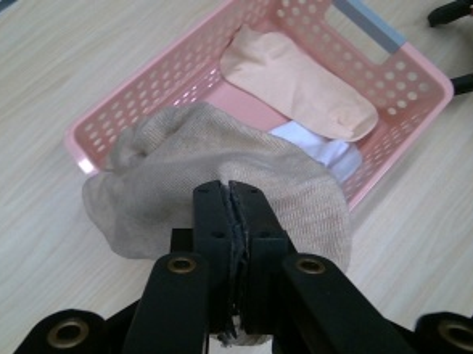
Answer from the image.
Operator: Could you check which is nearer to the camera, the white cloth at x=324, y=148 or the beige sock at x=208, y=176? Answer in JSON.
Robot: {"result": "beige sock"}
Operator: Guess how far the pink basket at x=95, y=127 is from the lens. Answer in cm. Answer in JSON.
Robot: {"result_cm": 30.9}
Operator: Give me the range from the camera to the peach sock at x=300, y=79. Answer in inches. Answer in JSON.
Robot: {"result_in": 15.6}
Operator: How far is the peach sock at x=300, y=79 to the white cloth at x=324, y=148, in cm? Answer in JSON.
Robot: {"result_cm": 9.5}
